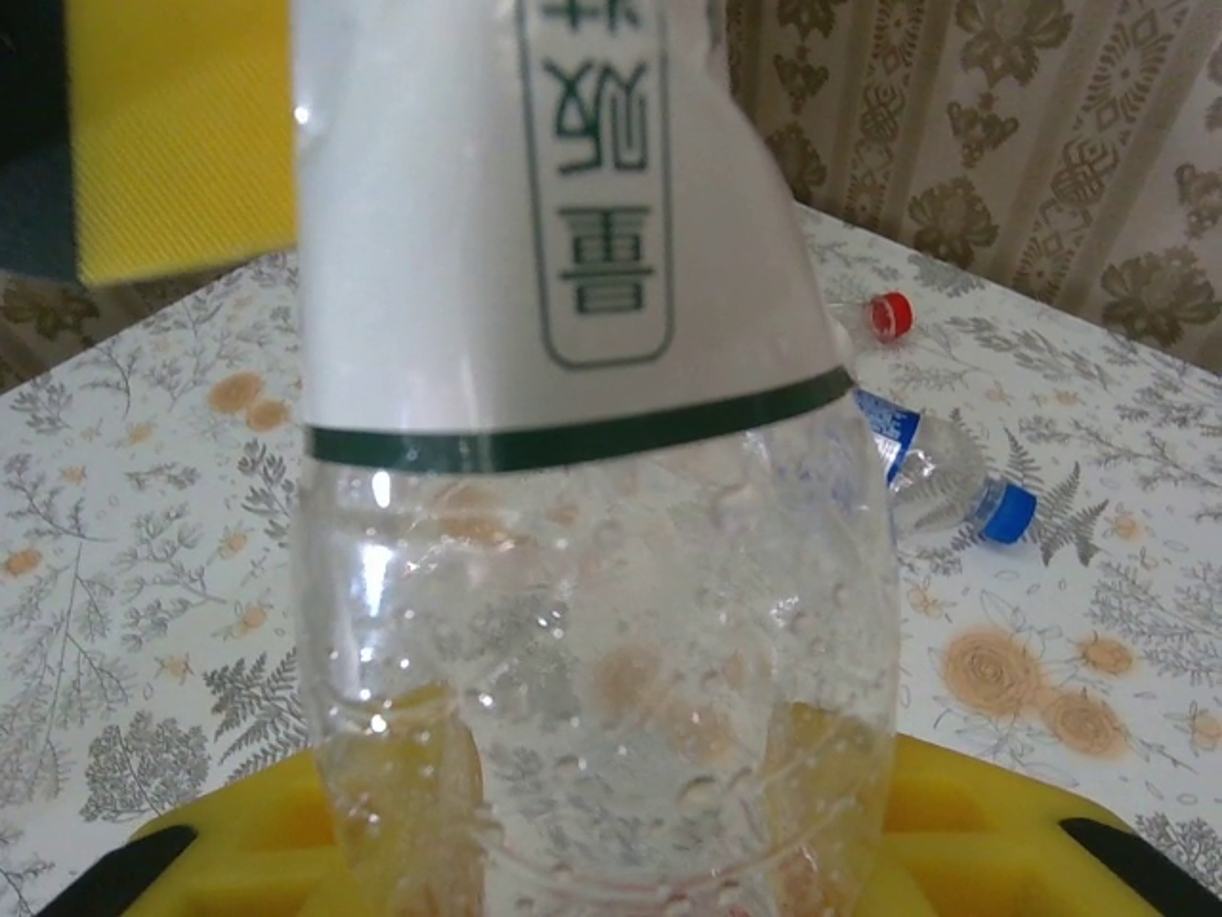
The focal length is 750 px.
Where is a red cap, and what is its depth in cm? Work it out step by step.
Location: (888, 316)
Edge pixels: (880, 295), (902, 338)
Apparent size = sqrt((902 - 880)^2 + (338 - 295)^2) = 48 px
Physical size ≈ 3.1 cm
Distance = focal length * physical size / apparent size = 750 * 3.1 / 48 = 48.4 cm
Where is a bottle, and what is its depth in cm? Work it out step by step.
Location: (944, 488)
Edge pixels: (916, 533), (956, 424)
Apparent size = sqrt((956 - 916)^2 + (533 - 424)^2) = 116 px
Physical size ≈ 6.3 cm
Distance = focal length * physical size / apparent size = 750 * 6.3 / 116 = 40.7 cm
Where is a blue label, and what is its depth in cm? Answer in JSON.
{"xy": [892, 425], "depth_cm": 37.9}
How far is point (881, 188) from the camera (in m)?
0.570
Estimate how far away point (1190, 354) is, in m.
0.484
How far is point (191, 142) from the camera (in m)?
0.099
